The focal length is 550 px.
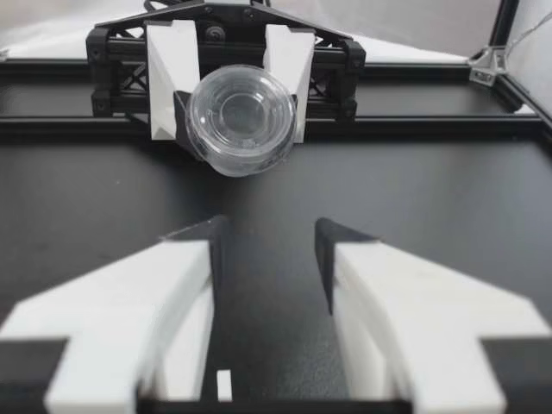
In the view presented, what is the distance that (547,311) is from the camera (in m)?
0.418

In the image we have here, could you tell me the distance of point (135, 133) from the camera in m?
0.603
